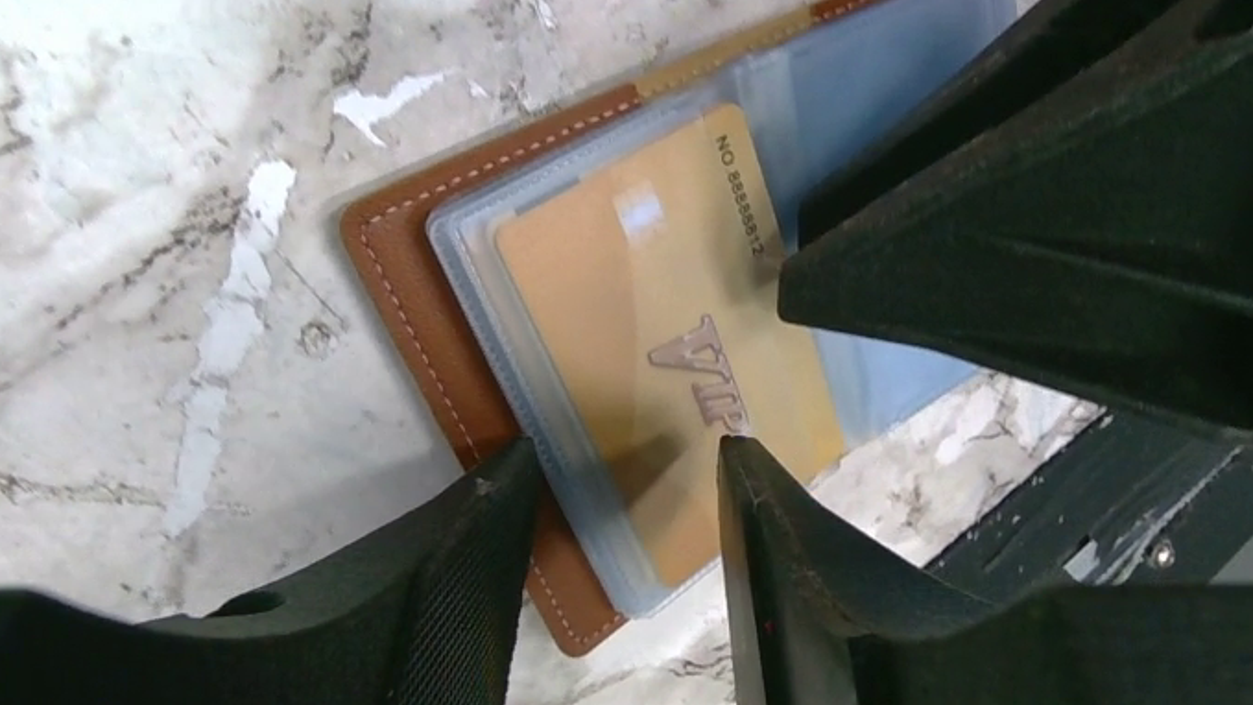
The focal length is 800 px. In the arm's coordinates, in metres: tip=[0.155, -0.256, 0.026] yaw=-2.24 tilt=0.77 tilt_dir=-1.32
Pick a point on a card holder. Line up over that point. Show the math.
Card holder: at (384, 218)
Going straight down, the gripper lands at: (611, 440)
Gap right in the image: about -0.037 m
Gap up in the image: about 0.045 m
Image right, in the arm's axes = (cos(yaw), sin(yaw)) = (cos(-2.24), sin(-2.24)) = (-0.620, -0.784)
Image up, in the arm's axes = (-sin(yaw), cos(yaw)) = (0.784, -0.620)
Move = gap right * image right + gap up * image up = -0.037 * (-0.620, -0.784) + 0.045 * (0.784, -0.620) = (0.058, 0.001) m
Target = tip + move = (0.155, -0.256) + (0.058, 0.001) = (0.213, -0.255) m
Distance to move = sqrt(0.058^2 + 0.001^2) = 0.058 m
Lined up to begin with (within 0.02 m)? 0.058 >= 0.02, so no
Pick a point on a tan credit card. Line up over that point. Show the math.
Tan credit card: at (644, 255)
Going straight down, the gripper lands at: (611, 440)
Gap right in the image: about 0.008 m
Gap up in the image: about 0.035 m
Image right, in the arm's axes = (cos(yaw), sin(yaw)) = (cos(-2.24), sin(-2.24)) = (-0.620, -0.784)
Image up, in the arm's axes = (-sin(yaw), cos(yaw)) = (0.784, -0.620)
Move = gap right * image right + gap up * image up = 0.008 * (-0.620, -0.784) + 0.035 * (0.784, -0.620) = (0.022, -0.028) m
Target = tip + move = (0.155, -0.256) + (0.022, -0.028) = (0.177, -0.284) m
Distance to move = sqrt(0.022^2 + (-0.028)^2) = 0.036 m
Lined up to begin with (within 0.02 m)? 0.036 >= 0.02, so no
